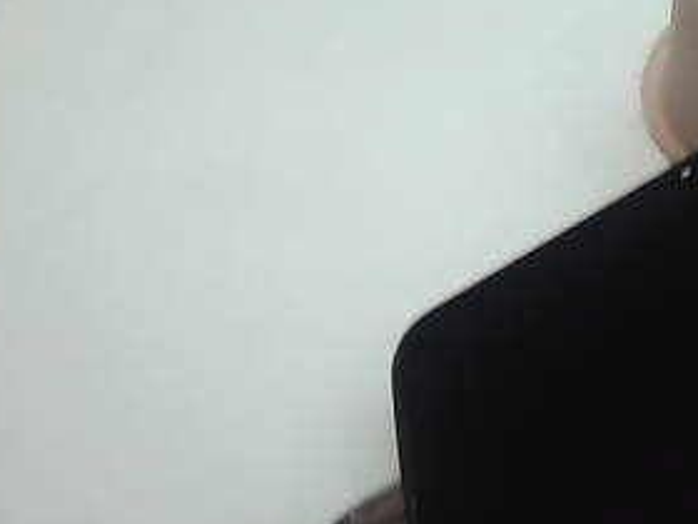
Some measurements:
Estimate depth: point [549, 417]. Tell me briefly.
From the lens, point [549, 417] is about 228mm away.
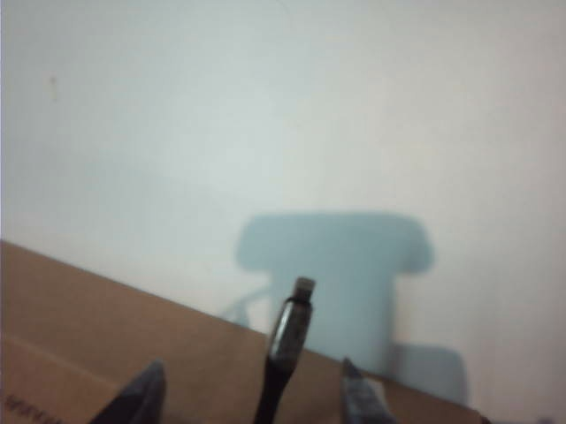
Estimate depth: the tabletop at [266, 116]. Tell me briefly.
From the lens, the tabletop at [266, 116] is about 187mm away.
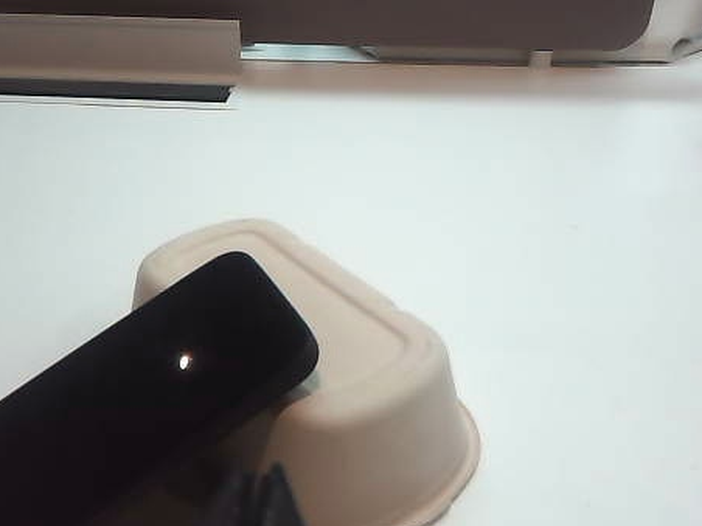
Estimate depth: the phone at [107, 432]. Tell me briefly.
From the lens, the phone at [107, 432] is about 257mm away.
